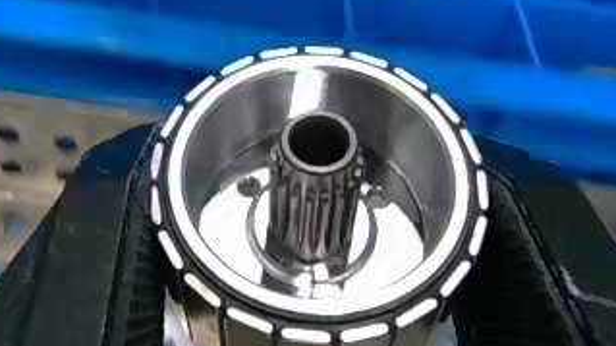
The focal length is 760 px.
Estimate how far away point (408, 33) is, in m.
0.240
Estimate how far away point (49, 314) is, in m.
0.063
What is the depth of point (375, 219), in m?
0.085
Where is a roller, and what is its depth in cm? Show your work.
Location: (319, 223)
Edge pixels: (161, 225), (485, 225)
Apparent size = 485 − 161 = 324 px
Physical size ≈ 3.2 cm
Distance = focal length × physical size ÷ apparent size = 760 × 3.2 ÷ 324 = 7.5 cm
